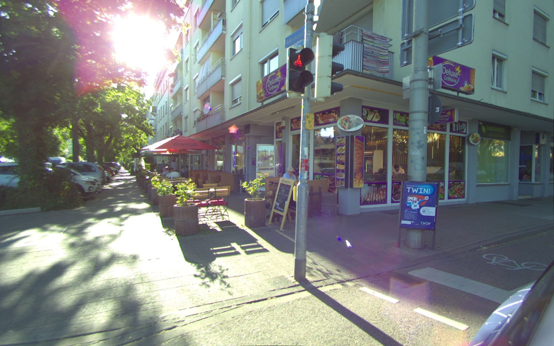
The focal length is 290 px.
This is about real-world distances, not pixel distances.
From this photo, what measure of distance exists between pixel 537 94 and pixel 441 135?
6.56 metres

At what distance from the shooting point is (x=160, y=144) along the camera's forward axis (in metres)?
15.4

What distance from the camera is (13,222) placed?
724cm

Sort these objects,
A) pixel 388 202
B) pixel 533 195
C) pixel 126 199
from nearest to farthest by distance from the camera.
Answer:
pixel 388 202 < pixel 126 199 < pixel 533 195

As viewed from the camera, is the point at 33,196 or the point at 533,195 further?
the point at 533,195

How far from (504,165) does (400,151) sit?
41768 millimetres

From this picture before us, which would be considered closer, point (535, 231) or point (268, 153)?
point (535, 231)

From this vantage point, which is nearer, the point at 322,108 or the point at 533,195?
the point at 322,108

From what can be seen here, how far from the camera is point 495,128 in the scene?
38.6 ft

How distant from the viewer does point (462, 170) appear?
10.9m

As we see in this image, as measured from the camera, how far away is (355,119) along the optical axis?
7.69 metres

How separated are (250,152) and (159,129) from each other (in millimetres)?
39394

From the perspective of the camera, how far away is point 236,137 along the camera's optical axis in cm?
1599

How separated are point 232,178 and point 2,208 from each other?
8552 mm

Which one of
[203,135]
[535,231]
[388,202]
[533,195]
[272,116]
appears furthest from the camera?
[203,135]

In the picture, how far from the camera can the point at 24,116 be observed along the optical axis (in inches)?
332

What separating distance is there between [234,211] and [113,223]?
10.4ft

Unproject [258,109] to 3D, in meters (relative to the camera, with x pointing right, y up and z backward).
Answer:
(-0.51, 2.02, -9.99)

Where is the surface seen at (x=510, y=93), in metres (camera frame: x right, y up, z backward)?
(9.91, 3.06, -11.98)

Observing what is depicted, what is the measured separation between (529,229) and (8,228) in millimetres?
12126

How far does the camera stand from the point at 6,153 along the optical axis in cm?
931

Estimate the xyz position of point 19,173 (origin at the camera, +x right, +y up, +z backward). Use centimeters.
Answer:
(-833, -12, -939)

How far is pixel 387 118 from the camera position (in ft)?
28.6
